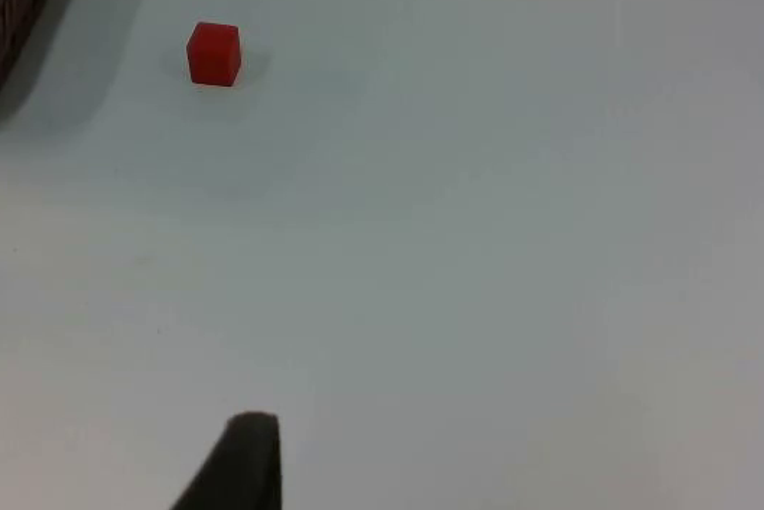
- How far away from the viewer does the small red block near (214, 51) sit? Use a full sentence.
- Looking through the camera, the small red block near (214, 51) is about 578 mm away.
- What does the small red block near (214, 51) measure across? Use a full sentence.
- The small red block near (214, 51) is roughly 35 mm across.
